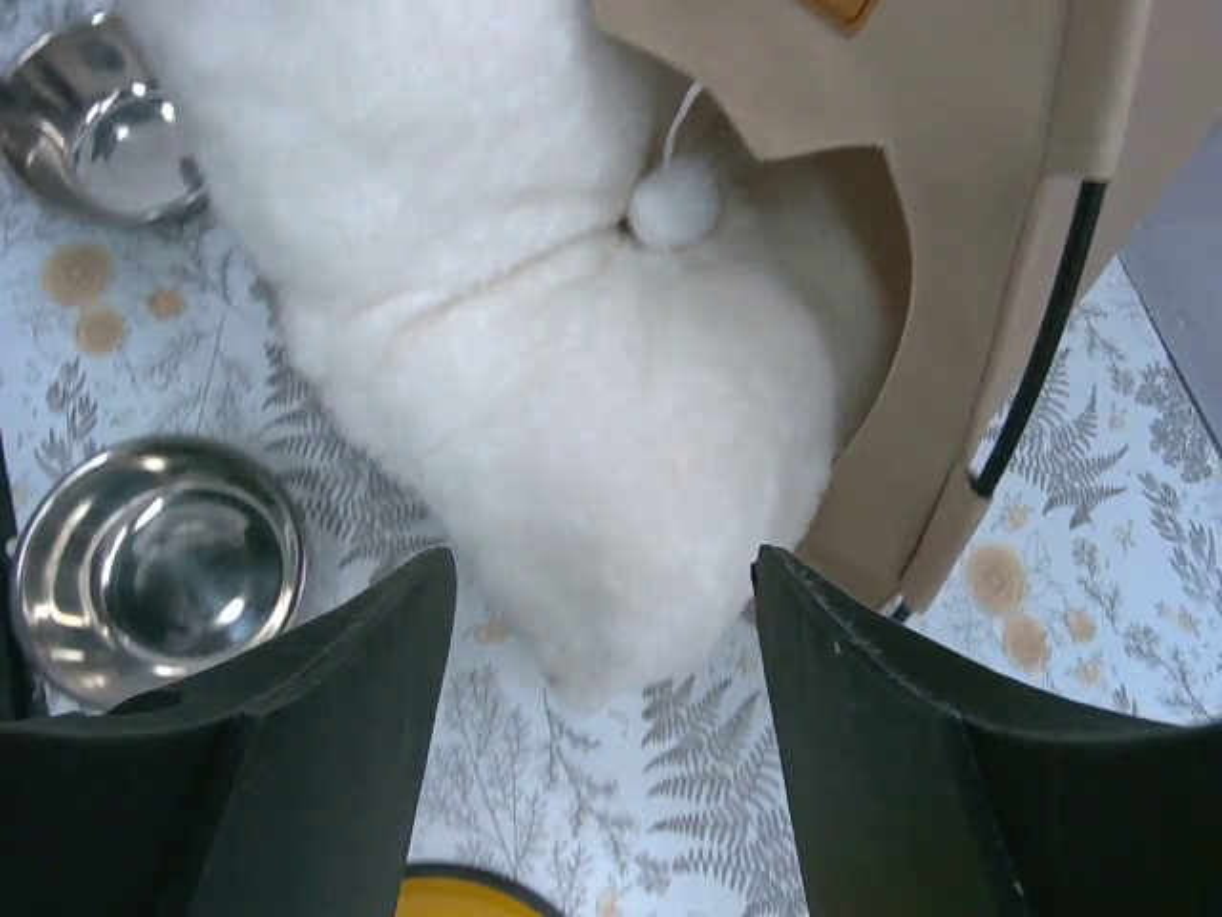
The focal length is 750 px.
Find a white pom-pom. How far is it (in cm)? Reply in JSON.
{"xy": [676, 199], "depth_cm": 32.6}
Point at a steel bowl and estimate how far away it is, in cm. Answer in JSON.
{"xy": [159, 564], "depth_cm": 40.4}
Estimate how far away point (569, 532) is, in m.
0.277
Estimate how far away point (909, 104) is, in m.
0.217
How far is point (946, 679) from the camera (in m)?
0.083
